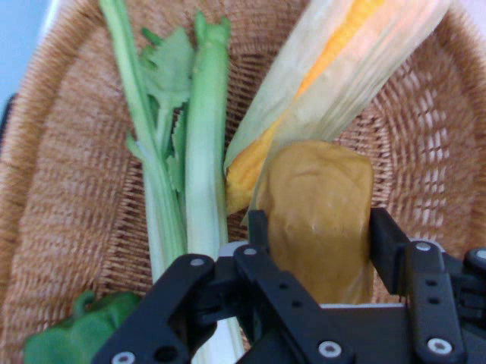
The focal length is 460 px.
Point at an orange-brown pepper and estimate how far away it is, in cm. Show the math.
Location: (322, 220)
Edges: (268, 222), (368, 221)
Size in the image = √((368 − 268)² + (222 − 221)²) = 100 px
True size ≈ 3.9 cm
Distance from the camera = focal length × true size ÷ size in the image = 460 × 3.9 ÷ 100 = 17.9 cm
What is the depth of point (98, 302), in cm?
28.3
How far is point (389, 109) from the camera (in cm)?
28.8
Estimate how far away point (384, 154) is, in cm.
29.1
